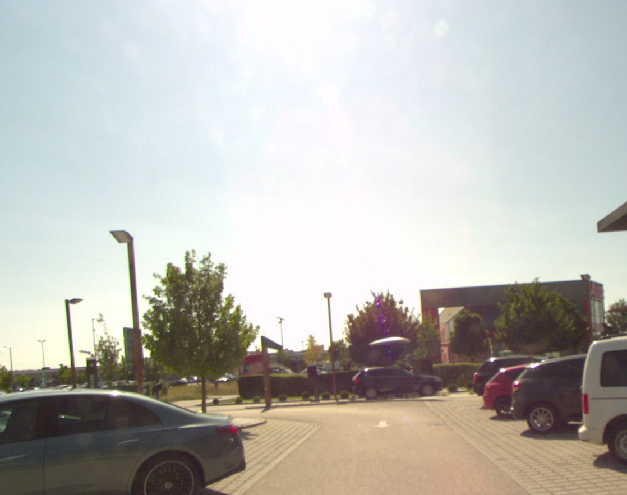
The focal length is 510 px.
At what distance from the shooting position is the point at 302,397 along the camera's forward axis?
103ft

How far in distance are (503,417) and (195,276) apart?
33.1 ft

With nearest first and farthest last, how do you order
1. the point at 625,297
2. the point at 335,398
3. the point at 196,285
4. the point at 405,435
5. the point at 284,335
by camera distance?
the point at 405,435
the point at 196,285
the point at 335,398
the point at 284,335
the point at 625,297

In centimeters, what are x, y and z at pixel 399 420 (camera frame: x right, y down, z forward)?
(263, 531, 1503)

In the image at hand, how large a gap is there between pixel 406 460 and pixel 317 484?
7.07 feet

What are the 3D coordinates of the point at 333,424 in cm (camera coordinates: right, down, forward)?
(59, 542, 1524)

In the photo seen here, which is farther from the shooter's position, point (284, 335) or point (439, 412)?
point (284, 335)

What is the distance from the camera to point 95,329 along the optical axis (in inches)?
1444

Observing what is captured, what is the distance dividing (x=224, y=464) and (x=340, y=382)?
2729cm

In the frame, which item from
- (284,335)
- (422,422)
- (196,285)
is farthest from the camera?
(284,335)

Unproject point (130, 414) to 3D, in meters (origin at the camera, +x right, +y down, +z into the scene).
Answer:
(-2.04, 1.88, 5.86)

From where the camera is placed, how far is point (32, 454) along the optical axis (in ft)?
16.7

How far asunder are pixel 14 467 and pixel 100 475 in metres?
0.73

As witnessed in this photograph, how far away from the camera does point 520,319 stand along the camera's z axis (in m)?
31.0

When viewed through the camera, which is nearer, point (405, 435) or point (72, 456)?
point (72, 456)

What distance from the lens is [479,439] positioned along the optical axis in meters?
10.3

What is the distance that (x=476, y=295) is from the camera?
6874cm

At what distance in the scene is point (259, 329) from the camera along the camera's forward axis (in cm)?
1627

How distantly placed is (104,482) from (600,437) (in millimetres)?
6178

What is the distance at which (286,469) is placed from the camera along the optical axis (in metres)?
8.47

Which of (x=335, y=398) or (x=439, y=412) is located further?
(x=335, y=398)

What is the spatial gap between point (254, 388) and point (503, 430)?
79.2ft

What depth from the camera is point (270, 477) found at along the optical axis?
25.8 ft
